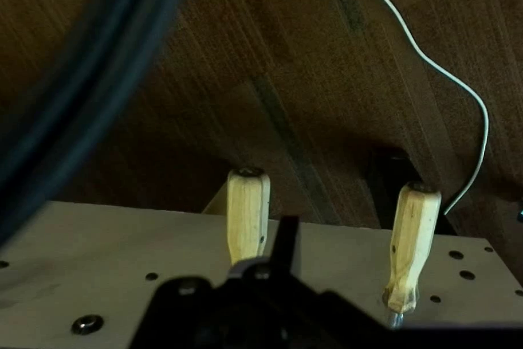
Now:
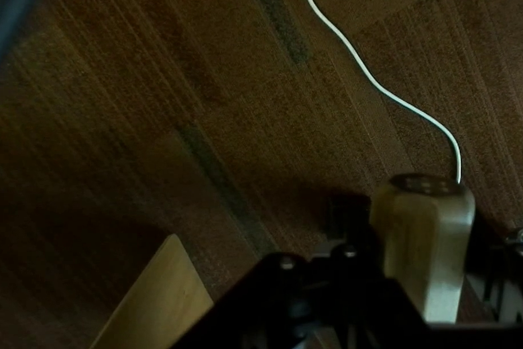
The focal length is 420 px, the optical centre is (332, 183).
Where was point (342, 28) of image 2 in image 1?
[395, 2]
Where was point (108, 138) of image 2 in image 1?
[196, 83]
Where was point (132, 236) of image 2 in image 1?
[207, 167]
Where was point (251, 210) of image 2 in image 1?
[305, 154]
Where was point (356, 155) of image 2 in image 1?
[397, 113]
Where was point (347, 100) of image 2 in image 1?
[393, 64]
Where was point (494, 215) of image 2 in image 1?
[514, 176]
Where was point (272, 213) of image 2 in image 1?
[322, 158]
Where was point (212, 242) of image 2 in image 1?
[271, 178]
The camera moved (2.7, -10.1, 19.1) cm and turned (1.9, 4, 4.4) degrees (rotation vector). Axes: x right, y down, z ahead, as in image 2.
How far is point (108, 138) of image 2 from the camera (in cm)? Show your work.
Match in image 1: (196, 83)
Lens distortion: small
Corrected for the turn = (196, 83) rotated by (-1.9, -4, -4.4) degrees = (157, 107)
Shift in x = 157 - 108 = 49 px
Pixels from centre = 157 - 332 = -175 px
Depth = (focal length × move right - pixels from centre × move ahead) / shift = (420 × 2.7 - (-175) × 19.1) / 49 = (1134 - (-3342.5)) / 49 = 4476.5 / 49 = 91.4 cm
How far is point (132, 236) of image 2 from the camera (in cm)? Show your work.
Match in image 1: (207, 167)
Lens distortion: small
Corrected for the turn = (207, 167) rotated by (-1.9, -4, -4.4) degrees = (174, 192)
Shift in y = 192 - 236 = -44 px
Pixels from centre = 192 - 183 = 9 px
Depth = (focal length × move down - pixels from centre × move ahead) / shift = (420 × (-10.1) - 9 × 19.1) / (-44) = (-4242 - 171.9) / (-44) = -4413.9 / (-44) = 100.3 cm
